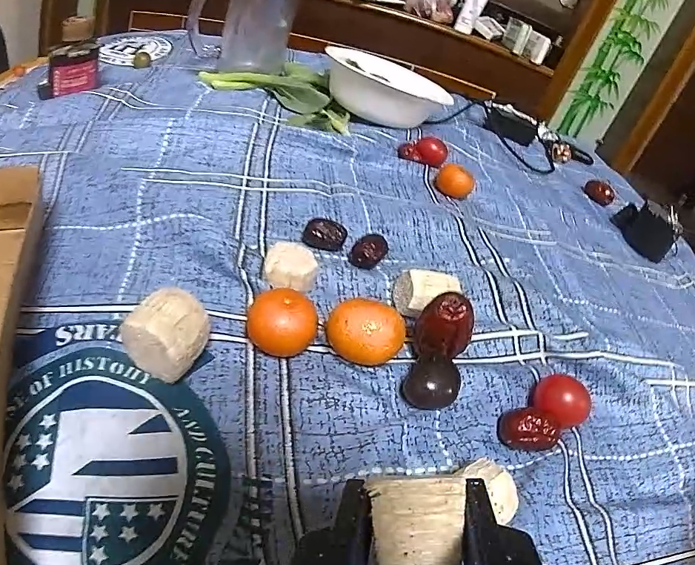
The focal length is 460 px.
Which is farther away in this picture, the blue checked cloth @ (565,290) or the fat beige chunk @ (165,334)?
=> the blue checked cloth
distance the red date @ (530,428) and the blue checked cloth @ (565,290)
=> 17.6 centimetres
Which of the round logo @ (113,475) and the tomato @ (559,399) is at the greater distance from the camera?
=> the tomato
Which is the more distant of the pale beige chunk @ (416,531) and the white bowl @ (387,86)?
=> the white bowl
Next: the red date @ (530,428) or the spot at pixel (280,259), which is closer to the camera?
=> the red date @ (530,428)
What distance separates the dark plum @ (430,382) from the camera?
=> 20.0 centimetres
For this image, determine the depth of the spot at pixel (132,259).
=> 23.8 centimetres
